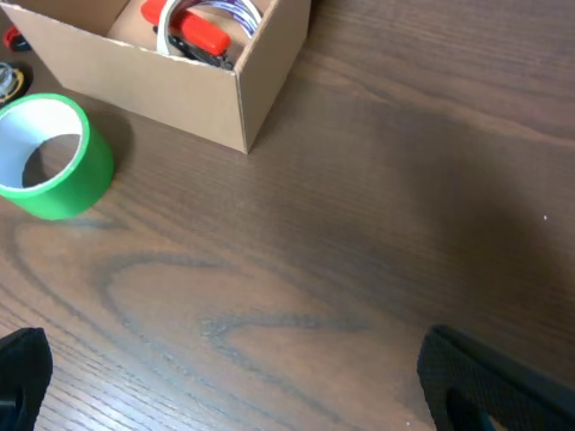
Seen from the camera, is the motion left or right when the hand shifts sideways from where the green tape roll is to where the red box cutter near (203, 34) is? Right.
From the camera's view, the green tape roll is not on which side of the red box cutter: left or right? Right.
